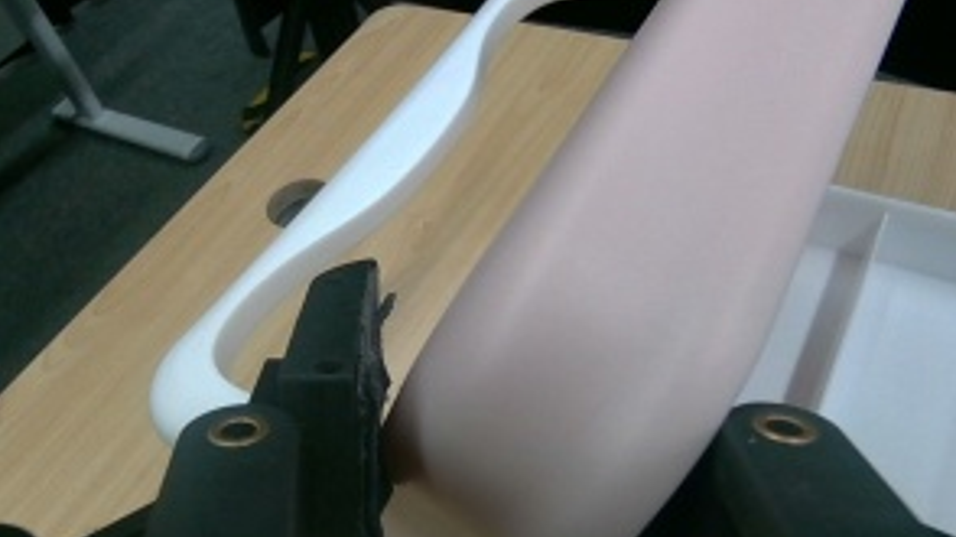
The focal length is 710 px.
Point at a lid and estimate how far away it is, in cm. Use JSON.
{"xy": [658, 242], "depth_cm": 8.0}
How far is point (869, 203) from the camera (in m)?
0.254
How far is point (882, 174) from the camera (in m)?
0.431
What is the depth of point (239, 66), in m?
1.833
